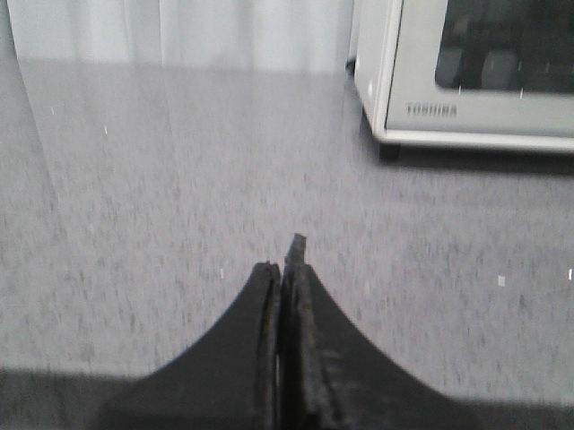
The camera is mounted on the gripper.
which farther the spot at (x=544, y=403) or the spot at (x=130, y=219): spot at (x=130, y=219)
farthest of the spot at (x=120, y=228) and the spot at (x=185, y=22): spot at (x=185, y=22)
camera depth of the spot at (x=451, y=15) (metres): 0.345
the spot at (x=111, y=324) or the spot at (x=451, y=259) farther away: spot at (x=451, y=259)
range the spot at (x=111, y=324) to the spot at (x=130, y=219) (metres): 0.101
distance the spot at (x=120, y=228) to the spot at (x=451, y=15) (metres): 0.292
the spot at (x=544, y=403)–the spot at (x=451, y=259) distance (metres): 0.098
